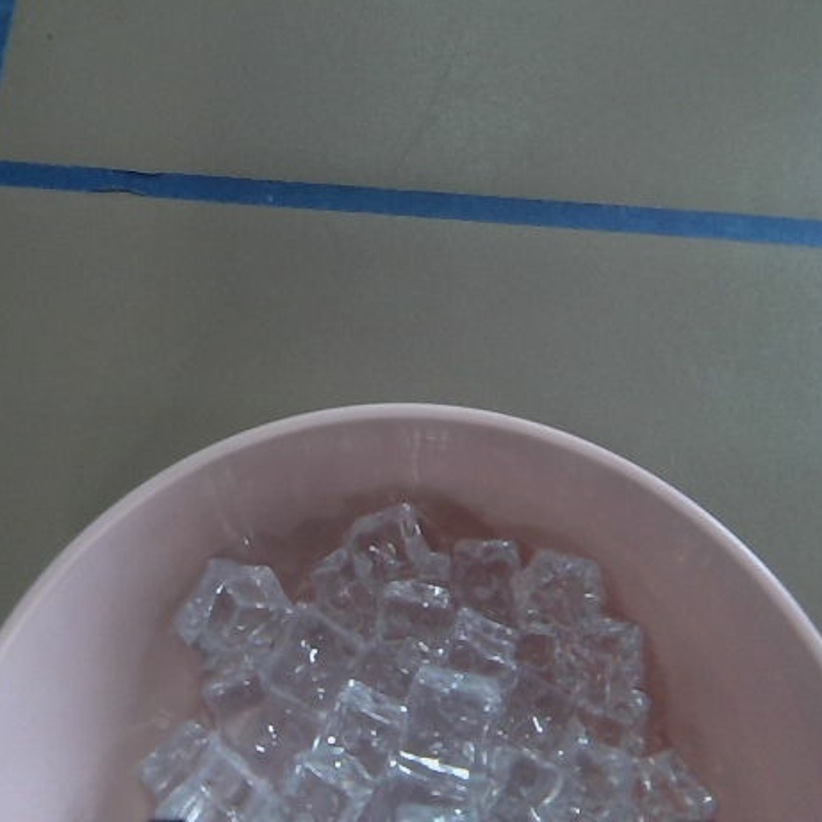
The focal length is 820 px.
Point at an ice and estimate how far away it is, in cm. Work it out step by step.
Pixel: (364, 723)
Edges: (332, 711), (396, 745)
Size in pixels = sqrt((396 - 332)^2 + (745 - 711)^2) = 72 px
Physical size: about 1.9 cm
Depth = focal length * physical size / size in pixels = 820 * 1.9 / 72 = 21.6 cm
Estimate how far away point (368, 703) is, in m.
0.22
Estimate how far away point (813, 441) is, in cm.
28.1
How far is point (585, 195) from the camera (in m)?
0.30
